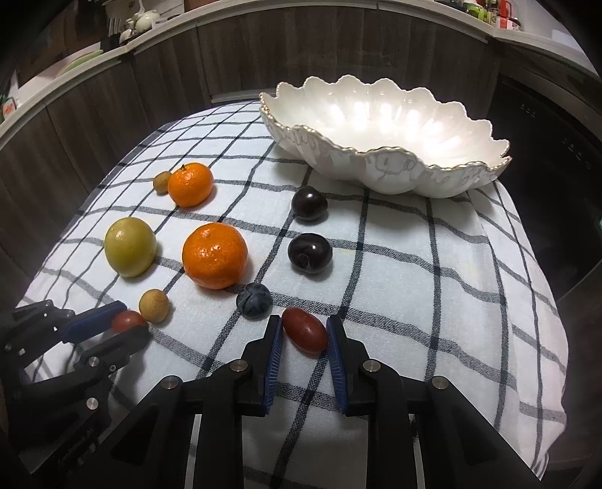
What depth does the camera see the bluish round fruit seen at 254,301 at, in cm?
13.1
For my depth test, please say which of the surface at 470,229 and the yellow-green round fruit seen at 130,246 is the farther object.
surface at 470,229
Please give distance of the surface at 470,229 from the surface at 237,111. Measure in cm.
41.5
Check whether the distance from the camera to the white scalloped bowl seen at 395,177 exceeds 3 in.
yes
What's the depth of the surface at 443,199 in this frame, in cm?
18.9
